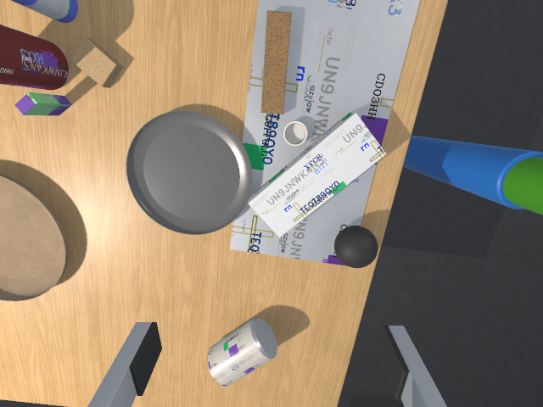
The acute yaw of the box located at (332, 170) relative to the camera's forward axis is 46°.
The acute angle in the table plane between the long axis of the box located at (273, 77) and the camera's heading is 2°.
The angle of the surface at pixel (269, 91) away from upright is 90°.
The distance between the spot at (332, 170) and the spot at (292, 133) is 0.08 m.
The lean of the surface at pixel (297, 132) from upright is 90°.
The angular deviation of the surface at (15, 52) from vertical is 0°.
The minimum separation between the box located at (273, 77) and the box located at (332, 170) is 0.06 m.
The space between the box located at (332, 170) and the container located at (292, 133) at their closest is 0.01 m.
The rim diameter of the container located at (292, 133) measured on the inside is 0.03 m.
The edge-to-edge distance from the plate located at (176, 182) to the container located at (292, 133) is 0.06 m.
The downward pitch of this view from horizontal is 73°.
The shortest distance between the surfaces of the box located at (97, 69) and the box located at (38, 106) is 0.05 m.
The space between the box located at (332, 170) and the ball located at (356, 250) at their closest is 0.06 m.
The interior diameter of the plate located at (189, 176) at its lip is 0.19 m.
